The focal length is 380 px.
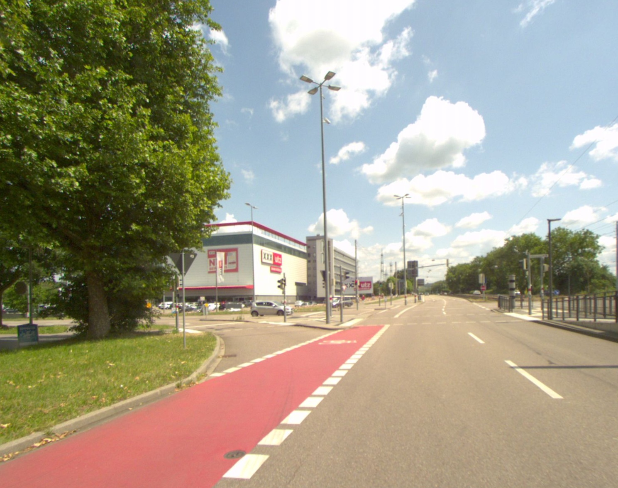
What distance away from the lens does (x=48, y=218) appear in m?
14.8

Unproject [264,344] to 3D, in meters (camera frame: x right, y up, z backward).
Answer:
(-1.70, -3.91, -14.42)

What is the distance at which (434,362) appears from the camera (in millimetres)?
8528

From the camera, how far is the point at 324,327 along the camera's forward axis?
66.1 feet

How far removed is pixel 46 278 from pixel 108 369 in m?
26.3

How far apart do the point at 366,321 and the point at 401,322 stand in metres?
3.02

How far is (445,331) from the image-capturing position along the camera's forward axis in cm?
1485

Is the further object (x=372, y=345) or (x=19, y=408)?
(x=372, y=345)

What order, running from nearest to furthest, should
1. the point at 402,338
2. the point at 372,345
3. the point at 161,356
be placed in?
the point at 161,356, the point at 372,345, the point at 402,338

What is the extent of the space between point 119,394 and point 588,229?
89917 millimetres

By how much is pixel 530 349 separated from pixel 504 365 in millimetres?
2636

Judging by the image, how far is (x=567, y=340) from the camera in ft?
35.6

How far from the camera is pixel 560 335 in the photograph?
11.9 m

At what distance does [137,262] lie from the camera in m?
16.1

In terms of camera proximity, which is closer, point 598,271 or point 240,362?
point 240,362

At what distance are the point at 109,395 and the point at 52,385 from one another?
1.43 meters

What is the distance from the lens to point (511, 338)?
11903mm

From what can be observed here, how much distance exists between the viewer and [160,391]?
6.65m

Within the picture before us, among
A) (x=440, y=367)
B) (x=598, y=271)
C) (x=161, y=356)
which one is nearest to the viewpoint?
(x=440, y=367)

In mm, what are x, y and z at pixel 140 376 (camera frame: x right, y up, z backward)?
(-3512, -2776, -7821)

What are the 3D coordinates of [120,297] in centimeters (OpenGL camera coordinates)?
(-765, -227, -1586)

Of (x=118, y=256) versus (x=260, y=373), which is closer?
(x=260, y=373)

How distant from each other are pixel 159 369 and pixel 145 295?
23.8 feet
